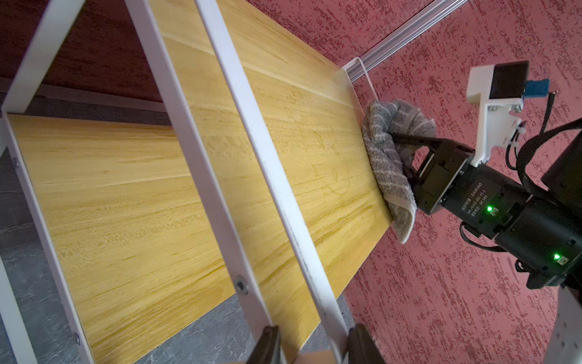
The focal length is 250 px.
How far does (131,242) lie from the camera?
233 mm

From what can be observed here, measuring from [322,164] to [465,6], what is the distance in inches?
26.62

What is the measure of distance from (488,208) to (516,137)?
7.8 cm

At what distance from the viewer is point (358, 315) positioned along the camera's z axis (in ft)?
2.636

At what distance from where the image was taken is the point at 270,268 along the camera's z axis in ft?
0.352

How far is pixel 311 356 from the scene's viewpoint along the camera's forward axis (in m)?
0.095

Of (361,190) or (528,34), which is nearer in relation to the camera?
(361,190)

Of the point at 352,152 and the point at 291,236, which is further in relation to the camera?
the point at 352,152

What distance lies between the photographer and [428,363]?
694mm

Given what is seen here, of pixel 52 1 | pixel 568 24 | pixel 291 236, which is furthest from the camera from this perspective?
pixel 568 24

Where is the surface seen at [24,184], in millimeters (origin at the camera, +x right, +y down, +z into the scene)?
(-192, 3, 201)

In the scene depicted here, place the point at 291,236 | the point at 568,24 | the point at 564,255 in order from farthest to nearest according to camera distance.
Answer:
the point at 568,24 → the point at 564,255 → the point at 291,236

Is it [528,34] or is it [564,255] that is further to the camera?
[528,34]

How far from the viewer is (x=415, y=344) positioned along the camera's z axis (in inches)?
27.95

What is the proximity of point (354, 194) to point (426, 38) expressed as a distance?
624 millimetres

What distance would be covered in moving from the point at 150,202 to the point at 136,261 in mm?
55

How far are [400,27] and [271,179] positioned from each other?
0.715m

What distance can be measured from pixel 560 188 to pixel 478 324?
2.064 ft

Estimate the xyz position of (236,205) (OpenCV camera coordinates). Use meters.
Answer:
(-0.022, 0.009, 0.107)

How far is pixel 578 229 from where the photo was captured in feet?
0.591

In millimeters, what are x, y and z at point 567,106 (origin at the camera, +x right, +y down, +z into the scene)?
(598, -153, 494)

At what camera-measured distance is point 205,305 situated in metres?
0.259

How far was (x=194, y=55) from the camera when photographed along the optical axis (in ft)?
0.398
